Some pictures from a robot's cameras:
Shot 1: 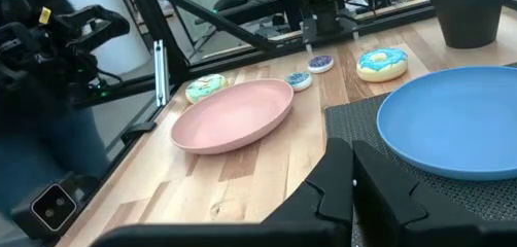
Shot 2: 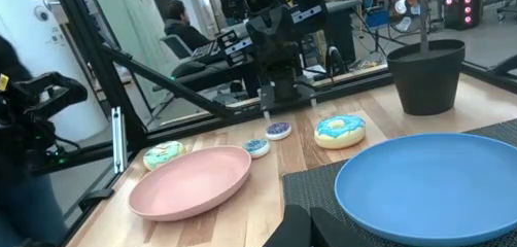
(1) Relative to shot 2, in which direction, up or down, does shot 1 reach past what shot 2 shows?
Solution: Down.
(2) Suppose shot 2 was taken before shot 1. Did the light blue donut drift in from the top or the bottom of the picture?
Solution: The bottom.
